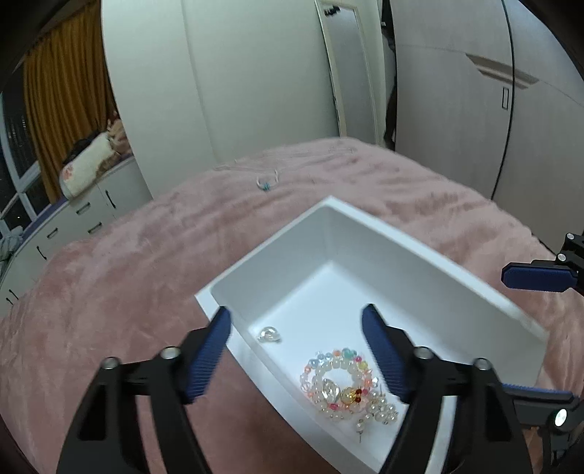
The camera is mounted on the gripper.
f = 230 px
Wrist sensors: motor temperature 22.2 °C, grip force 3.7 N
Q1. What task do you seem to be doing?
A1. Sorting small jewelry into a box

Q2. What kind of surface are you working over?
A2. It is a soft, fuzzy pink blanket that seems to be spread over a bed.

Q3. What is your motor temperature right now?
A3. My motor temperature is 22.2 °C.

Q4. Looking at this photo, what's the depth of the point at (368, 321), in centimetres?
A4. about 10.3 cm

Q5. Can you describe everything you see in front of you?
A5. An open white box sits on a fuzzy pink blanket, holding beaded bracelets and a small shiny item, with a small teal item lying on the blanket behind it. Dark gripper fingers show at the lower and right edges. In the background are pale cabinets, a low white cabinet with things on top, and a window with a brownish-gold curtain.

Q6. Looking at this photo, is the point at (312, 104) or the white box seen at (420, 252) farther from where the picture was taken?
A6. the point at (312, 104)

Q7. The pink blanket seen at (128, 284): more than 20 cm from the lens or not? Yes or no?
A7. yes

